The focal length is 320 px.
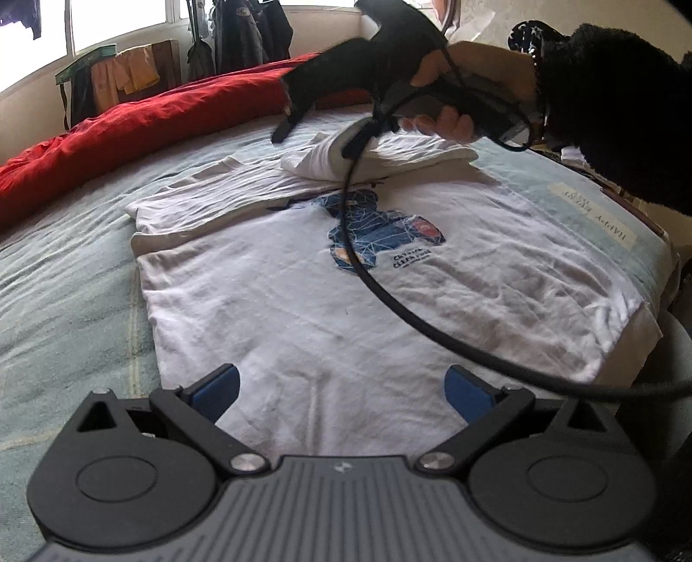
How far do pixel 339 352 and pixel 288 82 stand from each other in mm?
189

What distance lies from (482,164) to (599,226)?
20.7 centimetres

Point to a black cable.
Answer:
(389, 303)

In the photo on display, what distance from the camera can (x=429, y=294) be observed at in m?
0.218

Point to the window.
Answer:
(119,19)

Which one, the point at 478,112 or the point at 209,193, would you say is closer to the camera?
the point at 478,112

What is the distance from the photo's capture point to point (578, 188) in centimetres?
41.1

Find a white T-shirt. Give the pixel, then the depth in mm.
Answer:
[303,294], 220 mm

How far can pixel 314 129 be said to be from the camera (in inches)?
21.96

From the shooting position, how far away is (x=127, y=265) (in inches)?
10.01

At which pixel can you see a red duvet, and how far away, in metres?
[143,126], 0.506 metres

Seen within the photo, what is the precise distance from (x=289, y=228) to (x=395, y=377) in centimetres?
16.7

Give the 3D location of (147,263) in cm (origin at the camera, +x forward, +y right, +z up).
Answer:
(23.6, -16.5, 2.2)

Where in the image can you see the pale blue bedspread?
[65,281]

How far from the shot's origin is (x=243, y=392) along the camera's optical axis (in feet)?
0.537

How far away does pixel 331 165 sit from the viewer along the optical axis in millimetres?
314

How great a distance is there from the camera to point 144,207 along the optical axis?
0.986 ft

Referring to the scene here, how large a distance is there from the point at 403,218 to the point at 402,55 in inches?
5.79

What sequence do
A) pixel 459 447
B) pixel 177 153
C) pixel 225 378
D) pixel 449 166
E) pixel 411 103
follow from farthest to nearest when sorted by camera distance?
pixel 177 153 → pixel 449 166 → pixel 411 103 → pixel 225 378 → pixel 459 447

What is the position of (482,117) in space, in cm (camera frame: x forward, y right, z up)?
(18.7, 9.8, 12.1)

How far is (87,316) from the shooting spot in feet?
0.675

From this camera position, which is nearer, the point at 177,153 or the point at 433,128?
the point at 433,128
